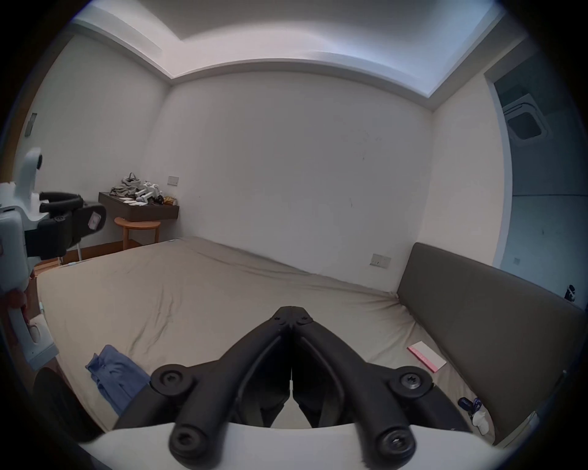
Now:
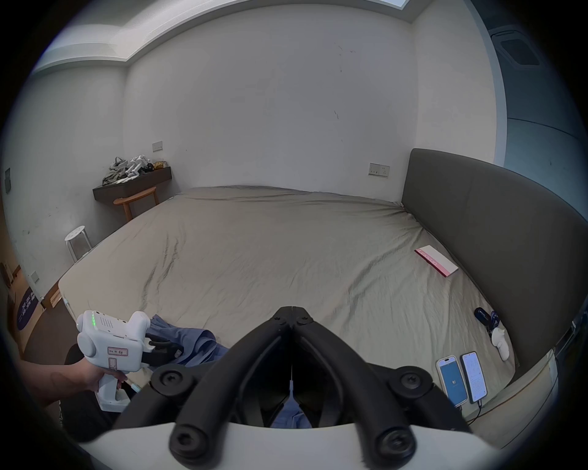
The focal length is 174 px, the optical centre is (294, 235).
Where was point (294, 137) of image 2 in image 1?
[307, 217]
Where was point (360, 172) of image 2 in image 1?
[362, 261]
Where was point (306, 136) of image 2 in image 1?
[318, 219]
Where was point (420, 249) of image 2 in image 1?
[412, 346]
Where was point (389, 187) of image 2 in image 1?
[387, 277]
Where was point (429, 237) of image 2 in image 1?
[421, 332]
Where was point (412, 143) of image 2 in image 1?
[415, 237]
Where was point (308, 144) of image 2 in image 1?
[318, 226]
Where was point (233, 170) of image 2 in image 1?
[240, 233]
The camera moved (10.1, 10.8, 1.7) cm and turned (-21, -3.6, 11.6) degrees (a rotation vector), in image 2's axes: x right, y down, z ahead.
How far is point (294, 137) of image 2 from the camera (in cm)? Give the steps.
In image 1: (307, 217)
Lens distortion: too large to triangulate
Depth ≈ 121.5 cm
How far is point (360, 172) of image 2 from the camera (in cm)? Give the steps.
In image 1: (362, 261)
Lens distortion: too large to triangulate
Depth ≈ 128.2 cm
